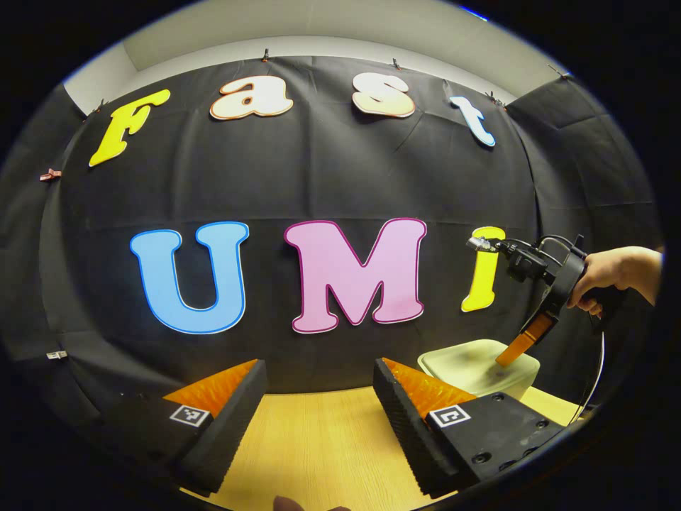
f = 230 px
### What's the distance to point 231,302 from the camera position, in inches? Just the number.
14.5

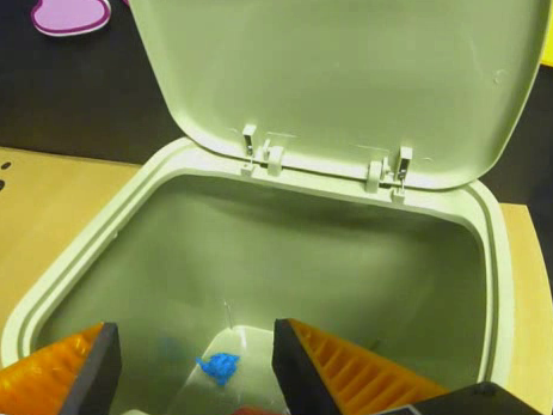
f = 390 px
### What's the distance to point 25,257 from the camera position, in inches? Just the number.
19.2

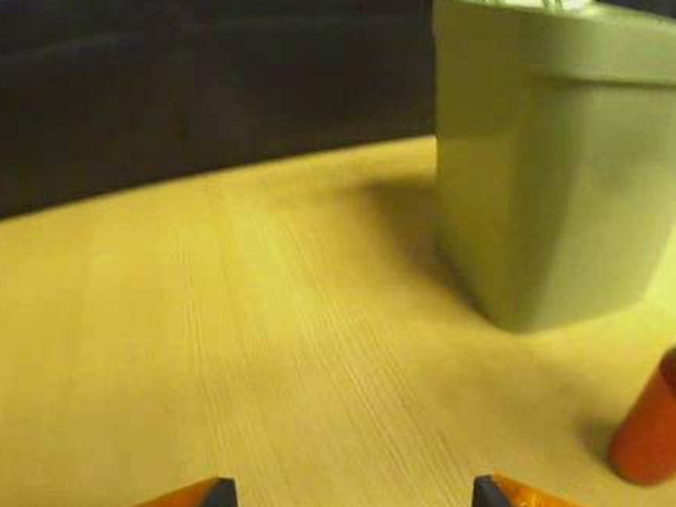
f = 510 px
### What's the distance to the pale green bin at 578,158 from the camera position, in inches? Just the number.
10.9

